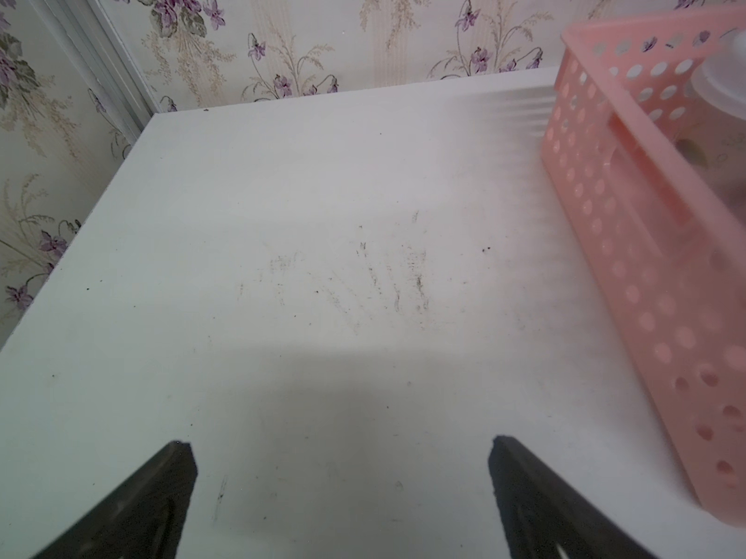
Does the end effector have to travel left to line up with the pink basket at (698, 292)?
No
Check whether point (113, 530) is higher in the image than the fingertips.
No
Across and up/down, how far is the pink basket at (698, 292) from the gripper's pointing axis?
Right: 138 mm; up: 28 mm
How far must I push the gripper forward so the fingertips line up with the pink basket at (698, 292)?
43 mm
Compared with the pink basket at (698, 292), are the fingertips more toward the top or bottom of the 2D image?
Bottom
